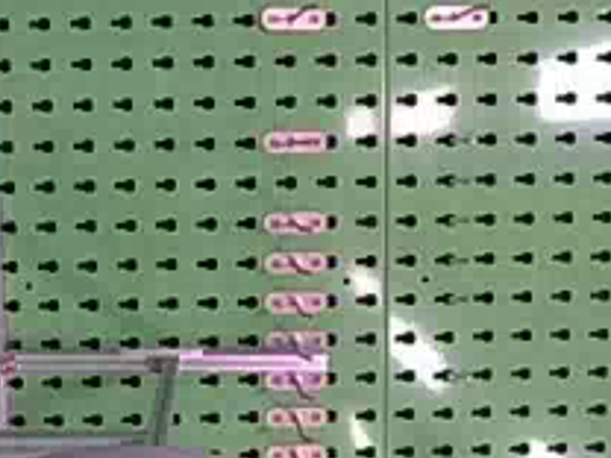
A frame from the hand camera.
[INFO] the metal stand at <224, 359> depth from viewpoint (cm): 78.2
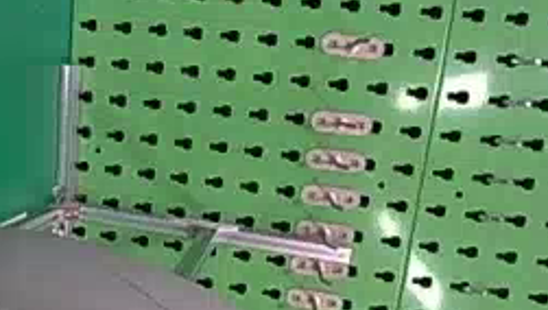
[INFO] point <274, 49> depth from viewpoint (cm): 63.6
